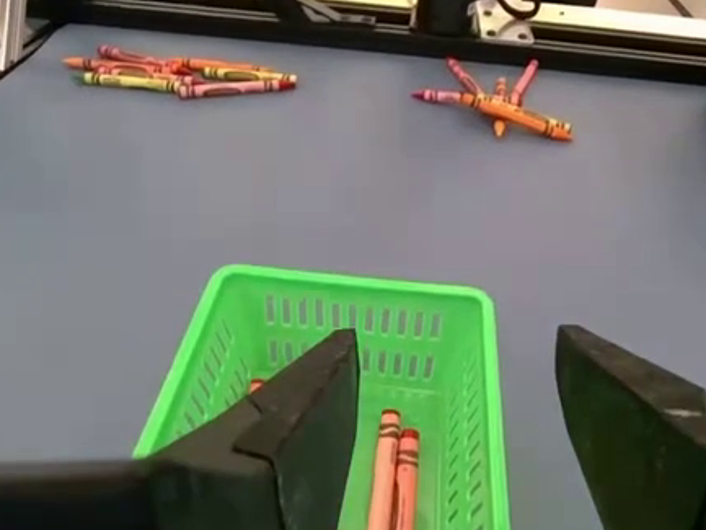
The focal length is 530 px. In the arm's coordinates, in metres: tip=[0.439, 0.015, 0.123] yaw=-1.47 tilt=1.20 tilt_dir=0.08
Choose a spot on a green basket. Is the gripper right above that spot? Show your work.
Green basket: at (227, 366)
Spot straight below the gripper: below the picture
Error right in the picture ≈ -0.075 m
Error up in the picture ≈ 0.062 m
Picture right, in the arm's axes = (cos(yaw), sin(yaw)) = (cos(-1.47), sin(-1.47)) = (0.101, -0.995)
Picture up, in the arm's axes = (-sin(yaw), cos(yaw)) = (0.995, 0.101)
Move = error right · picture right + error up · picture up = -0.075 · (0.101, -0.995) + 0.062 · (0.995, 0.101) = (0.054, 0.081) m
New position = tip + move = (0.439, 0.015) + (0.054, 0.081) = (0.493, 0.096) m
Length of the move = √(0.054² + 0.081²) = 0.097 m
Lined up (within 0.02 m)? 0.097 ≥ 0.02, so no
